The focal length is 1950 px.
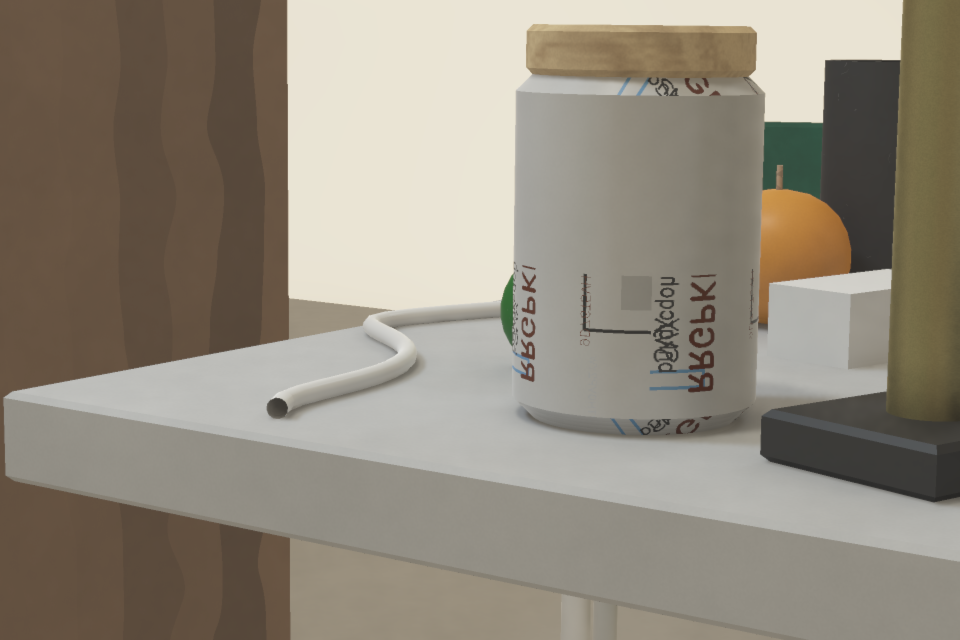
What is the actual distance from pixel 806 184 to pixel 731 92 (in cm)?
159.1

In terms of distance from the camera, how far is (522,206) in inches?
23.18

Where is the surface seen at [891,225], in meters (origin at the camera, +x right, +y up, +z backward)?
(0.170, 0.039, -0.807)

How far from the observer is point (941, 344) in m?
0.525

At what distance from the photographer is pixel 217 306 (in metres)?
1.210

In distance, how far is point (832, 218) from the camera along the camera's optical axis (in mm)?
783

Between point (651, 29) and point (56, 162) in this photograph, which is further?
point (56, 162)

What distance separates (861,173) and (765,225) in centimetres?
6.3

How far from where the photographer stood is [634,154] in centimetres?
56.2

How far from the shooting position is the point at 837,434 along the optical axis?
0.522 m

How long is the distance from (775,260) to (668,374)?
0.695 feet

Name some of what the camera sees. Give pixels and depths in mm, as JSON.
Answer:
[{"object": "jar", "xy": [637, 227], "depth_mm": 565}]

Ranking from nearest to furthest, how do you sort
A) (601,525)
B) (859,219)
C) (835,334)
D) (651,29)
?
(601,525)
(651,29)
(835,334)
(859,219)

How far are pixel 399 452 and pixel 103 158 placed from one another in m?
0.613

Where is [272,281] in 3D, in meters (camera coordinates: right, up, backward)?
(-0.133, 0.025, -1.250)

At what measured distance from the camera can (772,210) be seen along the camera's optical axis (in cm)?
77.7

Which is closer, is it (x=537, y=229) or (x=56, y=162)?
(x=537, y=229)

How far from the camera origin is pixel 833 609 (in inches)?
18.59
